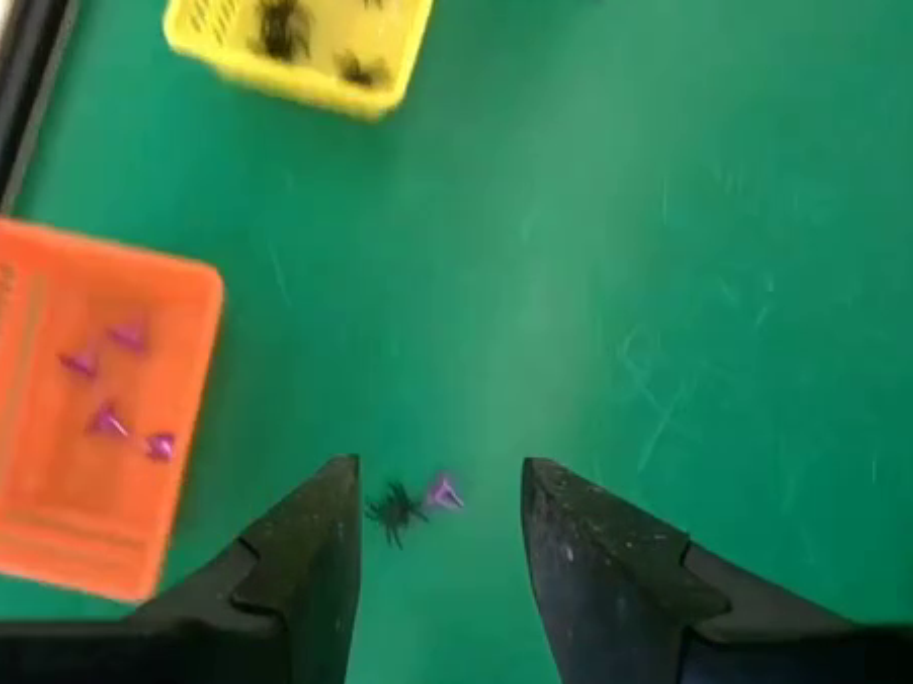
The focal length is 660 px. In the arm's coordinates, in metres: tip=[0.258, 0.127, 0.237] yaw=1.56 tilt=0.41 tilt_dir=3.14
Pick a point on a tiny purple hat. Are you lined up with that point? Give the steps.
Tiny purple hat: at (442, 492)
Going straight down, the gripper lands at: (407, 434)
Offset right in the image ≈ 0.018 m
Offset up in the image ≈ -0.030 m
Image right, in the arm's axes = (cos(yaw), sin(yaw)) = (cos(1.56), sin(1.56)) = (0.011, 1.000)
Image up, in the arm's axes = (-sin(yaw), cos(yaw)) = (-1.000, 0.011)
Move = offset right × image right + offset up × image up = 0.018 × (0.011, 1.000) + (-0.030) × (-1.000, 0.011) = (0.030, 0.018) m
New position = tip + move = (0.258, 0.127) + (0.030, 0.018) = (0.288, 0.145) m
Length of the move = √(0.030² + 0.018²) = 0.035 m
Lined up (within 0.02 m)? 0.035 ≥ 0.02, so no
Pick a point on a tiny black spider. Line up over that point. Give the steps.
Tiny black spider: at (393, 513)
Going straight down, the gripper lands at: (407, 434)
Offset right in the image ≈ -0.007 m
Offset up in the image ≈ -0.041 m
Image right, in the arm's axes = (cos(yaw), sin(yaw)) = (cos(1.56), sin(1.56)) = (0.011, 1.000)
Image up, in the arm's axes = (-sin(yaw), cos(yaw)) = (-1.000, 0.011)
Move = offset right × image right + offset up × image up = -0.007 × (0.011, 1.000) + (-0.041) × (-1.000, 0.011) = (0.041, -0.007) m
New position = tip + move = (0.258, 0.127) + (0.041, -0.007) = (0.299, 0.120) m
Length of the move = √(0.041² + (-0.007)²) = 0.042 m
Lined up to begin with (within 0.02 m)? 0.042 ≥ 0.02, so no
